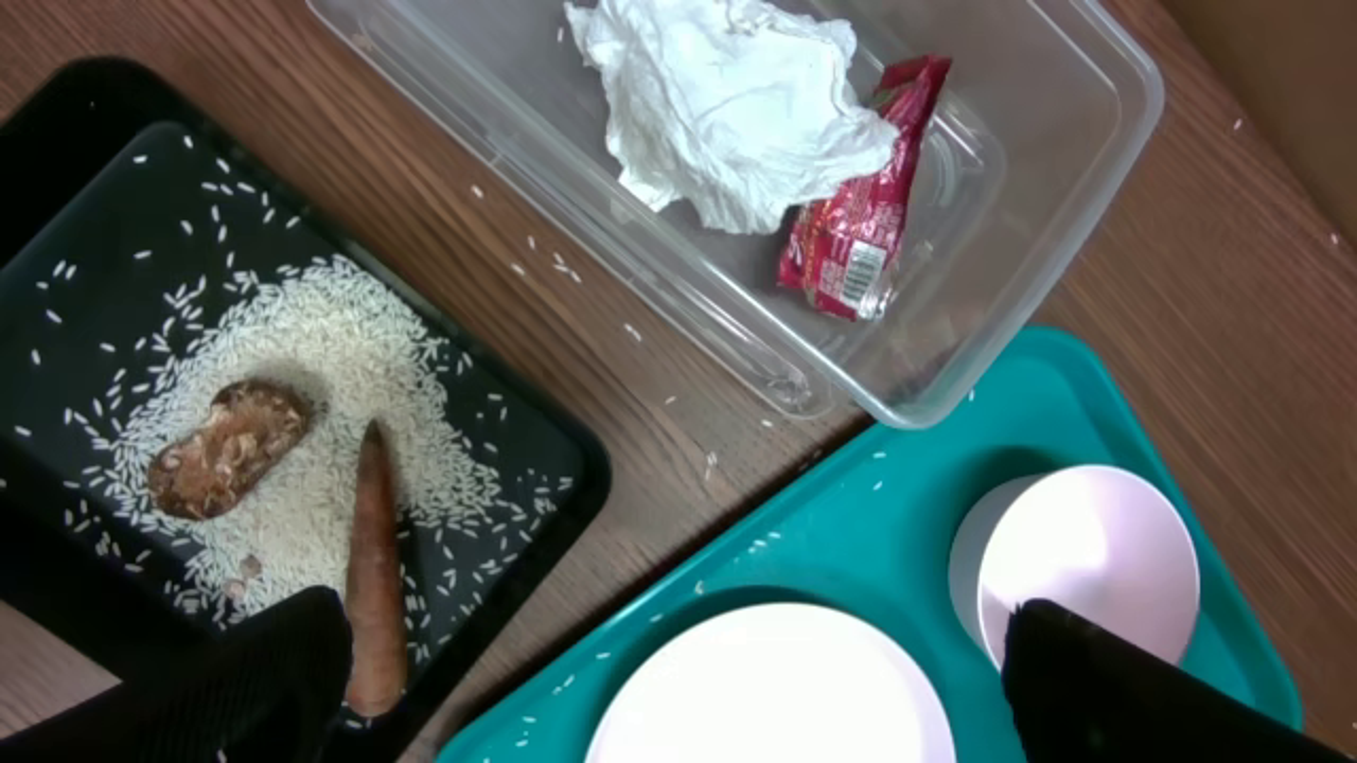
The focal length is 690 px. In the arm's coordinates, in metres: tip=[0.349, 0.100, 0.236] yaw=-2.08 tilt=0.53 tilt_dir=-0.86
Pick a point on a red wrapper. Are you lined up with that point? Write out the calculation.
Red wrapper: pixel (840, 251)
Where the gripper would land: (578, 471)
Gap right in the picture: about 0.123 m
Gap up in the picture: about 0.108 m
Picture right, in the arm's axes = (cos(yaw), sin(yaw)) = (cos(-2.08), sin(-2.08)) = (-0.487, -0.873)
Picture up, in the arm's axes = (-sin(yaw), cos(yaw)) = (0.873, -0.487)
Move = gap right * picture right + gap up * picture up = 0.123 * (-0.487, -0.873) + 0.108 * (0.873, -0.487) = (0.034, -0.160) m
Target = tip + move = (0.349, 0.100) + (0.034, -0.160) = (0.383, -0.060) m
Distance to move = sqrt(0.034^2 + (-0.160)^2) = 0.164 m
Lined up (within 0.02 m)? 0.164 >= 0.02, so no
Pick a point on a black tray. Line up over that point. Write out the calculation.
Black tray: pixel (96, 204)
Where the gripper would land: (578, 471)
Gap right in the picture: about -0.208 m
Gap up in the picture: about 0.113 m
Picture right, in the arm's axes = (cos(yaw), sin(yaw)) = (cos(-2.08), sin(-2.08)) = (-0.487, -0.873)
Picture up, in the arm's axes = (-sin(yaw), cos(yaw)) = (0.873, -0.487)
Move = gap right * picture right + gap up * picture up = -0.208 * (-0.487, -0.873) + 0.113 * (0.873, -0.487) = (0.200, 0.127) m
Target = tip + move = (0.349, 0.100) + (0.200, 0.127) = (0.549, 0.227) m
Distance to move = sqrt(0.200^2 + 0.127^2) = 0.237 m
Already lined up (within 0.02 m)? 0.237 >= 0.02, so no
